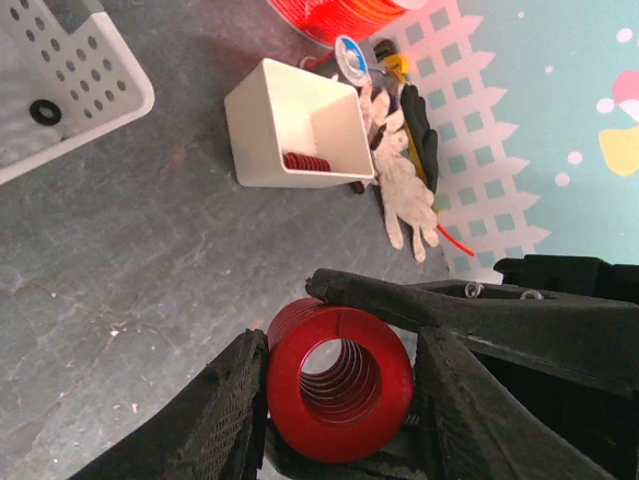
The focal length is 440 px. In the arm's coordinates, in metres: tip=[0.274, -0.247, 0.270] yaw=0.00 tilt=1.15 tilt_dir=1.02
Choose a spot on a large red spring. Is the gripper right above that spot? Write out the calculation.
Large red spring: pixel (373, 420)
Where the gripper would land: (348, 386)
Gap right in the image ≈ 0.001 m
Gap up in the image ≈ -0.007 m
Image right, in the arm's axes = (cos(yaw), sin(yaw)) = (cos(0.00), sin(0.00)) = (1.000, 0.000)
Image up, in the arm's axes = (-sin(yaw), cos(yaw)) = (0.000, 1.000)
Move = gap right · image right + gap up · image up = 0.001 · (1.000, 0.000) + (-0.007) · (0.000, 1.000) = (0.001, -0.007) m
Target = tip + move = (0.274, -0.247) + (0.001, -0.007) = (0.275, -0.254) m
Distance to move = √(0.001² + (-0.007)²) = 0.007 m
Lined up (within 0.02 m)? 0.007 < 0.02, so yes
